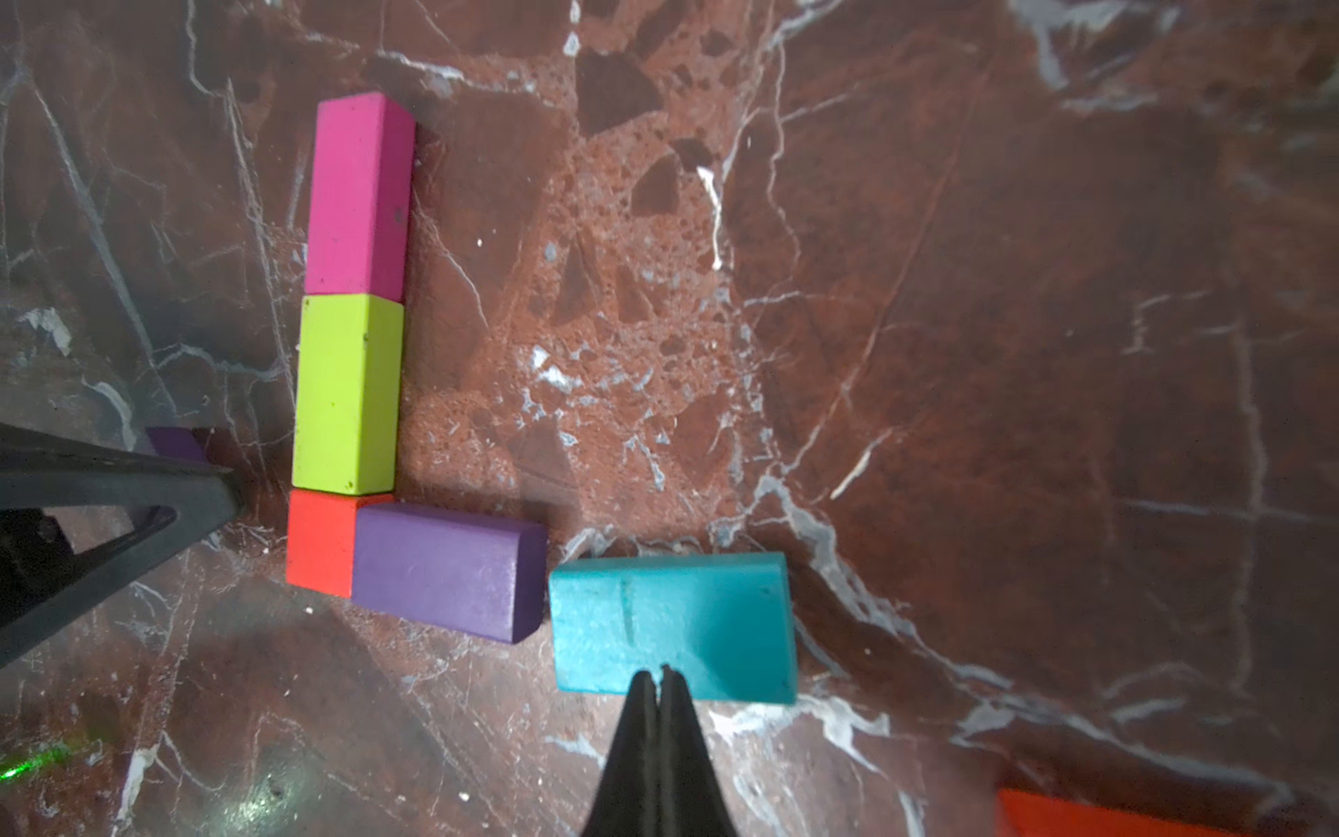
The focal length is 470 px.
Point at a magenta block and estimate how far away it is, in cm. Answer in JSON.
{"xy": [365, 126], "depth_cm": 15.0}
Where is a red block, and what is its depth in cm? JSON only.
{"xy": [323, 515], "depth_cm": 15.1}
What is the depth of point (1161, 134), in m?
0.097
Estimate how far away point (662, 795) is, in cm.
6.5
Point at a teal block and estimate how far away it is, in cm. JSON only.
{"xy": [694, 614], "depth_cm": 11.0}
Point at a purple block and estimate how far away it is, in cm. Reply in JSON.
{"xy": [443, 568], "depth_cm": 13.5}
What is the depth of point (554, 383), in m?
0.142
